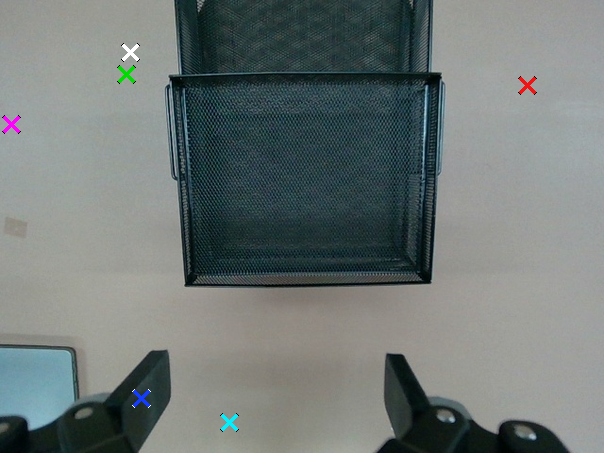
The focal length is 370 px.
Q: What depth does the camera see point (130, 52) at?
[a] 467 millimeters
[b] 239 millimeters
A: a
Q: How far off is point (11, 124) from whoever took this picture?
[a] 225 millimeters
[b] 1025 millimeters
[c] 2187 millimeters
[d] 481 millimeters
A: d
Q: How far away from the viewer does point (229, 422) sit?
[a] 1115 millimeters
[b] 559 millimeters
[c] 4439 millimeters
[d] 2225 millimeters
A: b
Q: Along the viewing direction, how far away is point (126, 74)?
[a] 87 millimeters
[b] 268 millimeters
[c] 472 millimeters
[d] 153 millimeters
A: c
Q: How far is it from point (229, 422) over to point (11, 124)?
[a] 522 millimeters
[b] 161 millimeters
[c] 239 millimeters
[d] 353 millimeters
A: a
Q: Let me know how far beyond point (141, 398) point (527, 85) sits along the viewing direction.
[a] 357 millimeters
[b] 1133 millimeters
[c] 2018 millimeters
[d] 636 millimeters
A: a
